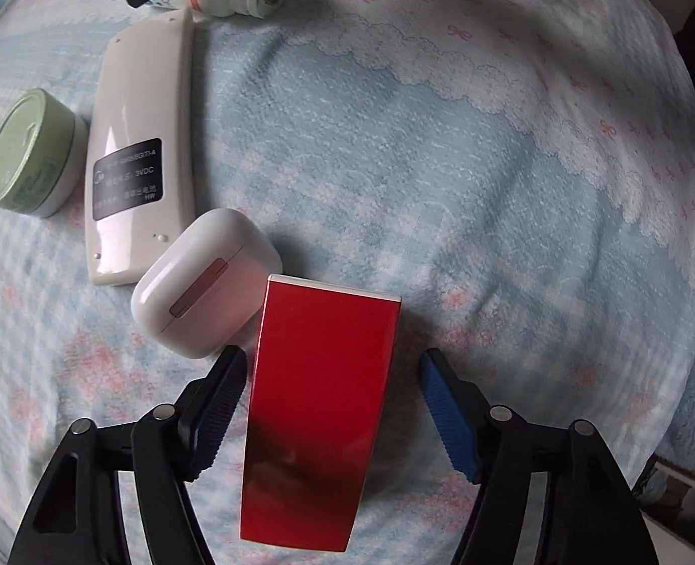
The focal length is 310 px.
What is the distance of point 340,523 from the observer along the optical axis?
0.289ft

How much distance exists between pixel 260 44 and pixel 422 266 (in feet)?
0.46

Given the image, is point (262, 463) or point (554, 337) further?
point (554, 337)

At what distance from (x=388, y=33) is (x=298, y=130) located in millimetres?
81

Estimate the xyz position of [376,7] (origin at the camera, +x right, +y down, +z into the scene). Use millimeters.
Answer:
(19, -159, 126)

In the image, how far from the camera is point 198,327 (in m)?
0.10

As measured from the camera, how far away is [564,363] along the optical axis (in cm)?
13.1

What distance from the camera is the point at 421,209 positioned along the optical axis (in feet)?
0.42

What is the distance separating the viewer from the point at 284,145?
0.409 feet

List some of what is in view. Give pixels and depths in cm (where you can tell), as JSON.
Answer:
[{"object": "white earbud case", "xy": [206, 302], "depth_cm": 10.1}, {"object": "red box", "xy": [316, 417], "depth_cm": 8.9}, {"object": "green-lidded jar", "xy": [30, 154]}, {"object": "white remote", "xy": [143, 156], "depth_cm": 10.3}, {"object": "bed", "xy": [485, 166], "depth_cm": 13.0}]

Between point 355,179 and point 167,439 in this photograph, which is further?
point 355,179

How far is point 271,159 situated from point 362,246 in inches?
2.16

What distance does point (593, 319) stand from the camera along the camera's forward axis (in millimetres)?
132

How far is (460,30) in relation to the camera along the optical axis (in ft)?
0.43

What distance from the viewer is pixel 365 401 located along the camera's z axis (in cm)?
9.1

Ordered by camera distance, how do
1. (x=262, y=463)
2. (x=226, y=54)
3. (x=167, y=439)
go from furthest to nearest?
(x=226, y=54) > (x=262, y=463) > (x=167, y=439)

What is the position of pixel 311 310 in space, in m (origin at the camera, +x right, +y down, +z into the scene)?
(-0.010, 0.008, 0.090)
